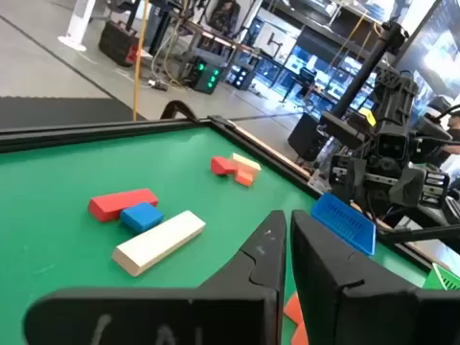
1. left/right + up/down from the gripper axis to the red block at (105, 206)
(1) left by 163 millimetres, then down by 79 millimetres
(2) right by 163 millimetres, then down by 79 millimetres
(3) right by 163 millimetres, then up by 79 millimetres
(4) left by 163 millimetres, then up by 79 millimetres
1
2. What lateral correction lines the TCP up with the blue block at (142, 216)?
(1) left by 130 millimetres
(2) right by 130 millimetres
1
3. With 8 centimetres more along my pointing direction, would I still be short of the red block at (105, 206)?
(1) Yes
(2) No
1
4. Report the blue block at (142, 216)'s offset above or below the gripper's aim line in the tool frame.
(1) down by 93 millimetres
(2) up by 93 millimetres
1
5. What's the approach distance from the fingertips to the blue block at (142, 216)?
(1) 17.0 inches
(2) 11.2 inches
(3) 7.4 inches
3
